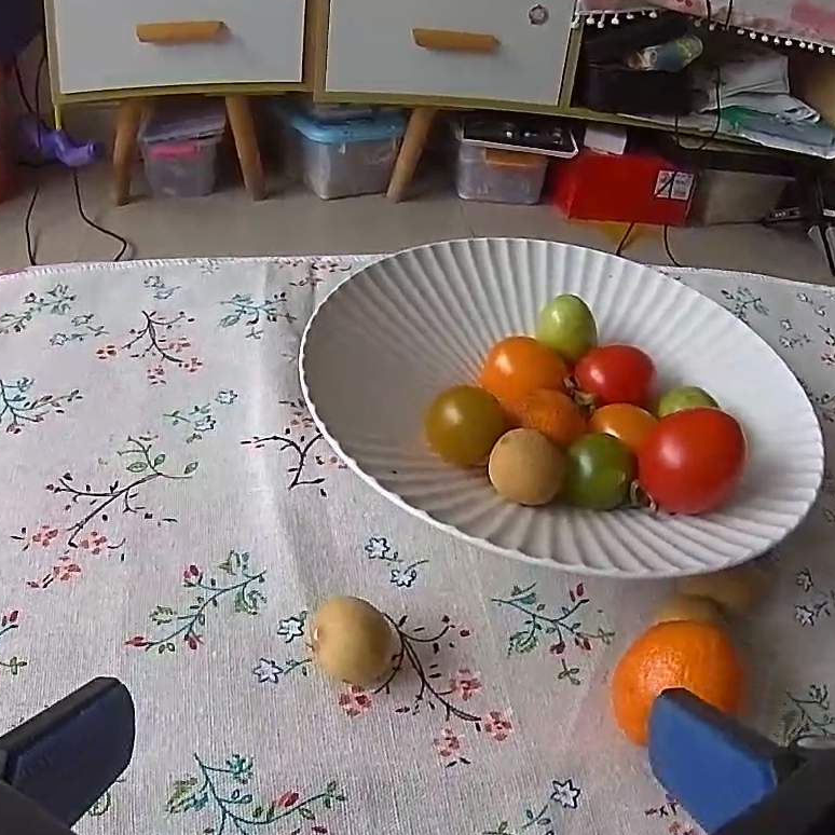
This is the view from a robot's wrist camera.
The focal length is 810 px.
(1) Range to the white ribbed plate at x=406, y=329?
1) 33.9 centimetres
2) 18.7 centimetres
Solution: 1
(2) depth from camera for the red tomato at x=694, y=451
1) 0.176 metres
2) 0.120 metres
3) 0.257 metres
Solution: 3
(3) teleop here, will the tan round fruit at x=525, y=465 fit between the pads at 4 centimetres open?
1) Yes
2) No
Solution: 1
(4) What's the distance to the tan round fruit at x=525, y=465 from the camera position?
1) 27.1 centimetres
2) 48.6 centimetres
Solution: 1
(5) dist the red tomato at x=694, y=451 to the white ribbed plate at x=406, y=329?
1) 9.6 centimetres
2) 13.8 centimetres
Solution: 2
